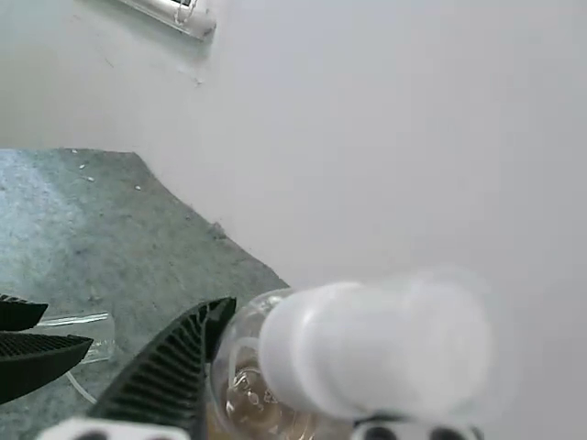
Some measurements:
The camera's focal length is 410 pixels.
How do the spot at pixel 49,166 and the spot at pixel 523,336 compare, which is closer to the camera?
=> the spot at pixel 523,336
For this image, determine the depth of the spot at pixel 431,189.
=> 46.1 centimeters
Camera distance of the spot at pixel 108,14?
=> 73.7 centimeters
